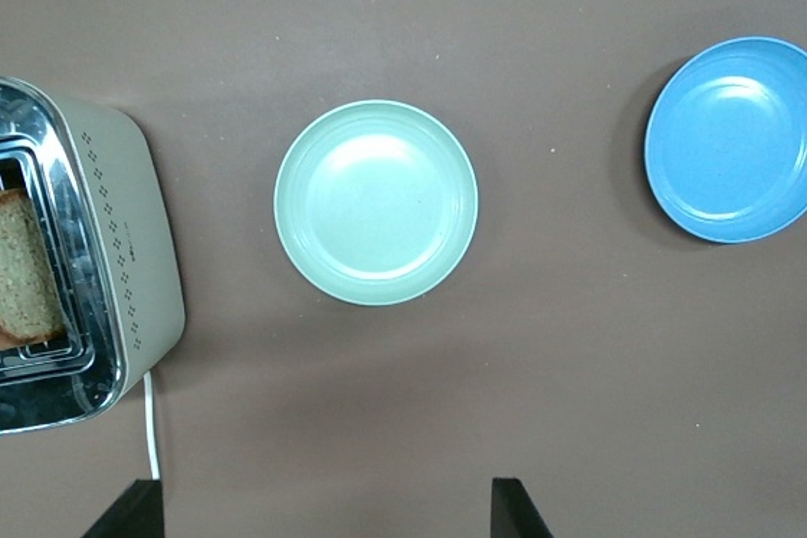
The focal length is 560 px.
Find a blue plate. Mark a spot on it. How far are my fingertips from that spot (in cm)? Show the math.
Where the fingertips would meet: pixel (329, 490), depth ~ 16.4 cm
Blue plate: pixel (735, 118), depth ~ 55.3 cm
Ahead = object depth - fingertip depth = 55.3 - 16.4 = 38.9 cm
Right of the fingertips ~ 38.2 cm
Down from the fingertips ~ -22.3 cm
Straight-line distance = sqrt(ahead**2 + right**2 + down**2) = sqrt(38.9**2 + 38.2**2 + (-22.3)**2) = 58.9 cm
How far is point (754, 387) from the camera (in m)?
0.613
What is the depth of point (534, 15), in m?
0.537
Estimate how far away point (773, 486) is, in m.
0.636
